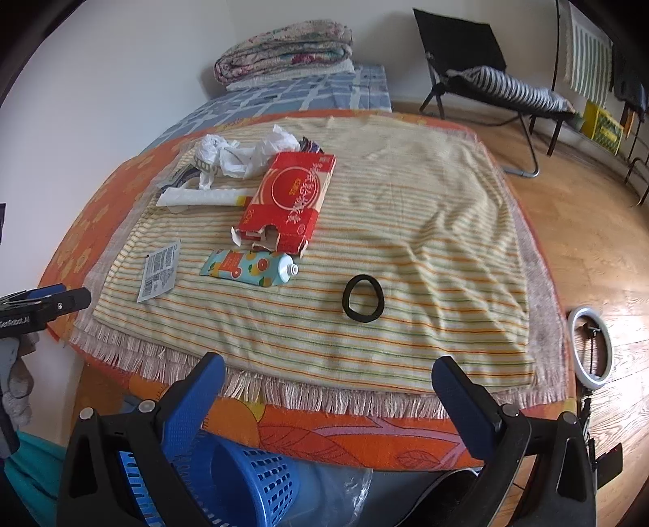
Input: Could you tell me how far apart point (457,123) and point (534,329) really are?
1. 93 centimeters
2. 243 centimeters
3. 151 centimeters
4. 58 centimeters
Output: 3. 151 centimeters
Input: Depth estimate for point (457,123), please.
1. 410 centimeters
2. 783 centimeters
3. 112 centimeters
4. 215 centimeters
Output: 3. 112 centimeters
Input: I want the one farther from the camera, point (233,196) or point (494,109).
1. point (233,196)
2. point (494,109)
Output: 2. point (494,109)
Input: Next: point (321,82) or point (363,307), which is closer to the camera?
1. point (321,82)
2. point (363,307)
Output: 2. point (363,307)
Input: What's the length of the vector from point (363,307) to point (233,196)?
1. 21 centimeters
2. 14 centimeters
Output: 1. 21 centimeters
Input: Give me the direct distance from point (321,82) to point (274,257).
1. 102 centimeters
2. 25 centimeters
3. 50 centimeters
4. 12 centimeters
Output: 1. 102 centimeters
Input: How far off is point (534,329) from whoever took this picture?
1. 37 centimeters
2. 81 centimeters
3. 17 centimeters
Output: 3. 17 centimeters
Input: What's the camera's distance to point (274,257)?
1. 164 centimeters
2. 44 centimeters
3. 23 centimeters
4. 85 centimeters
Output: 3. 23 centimeters
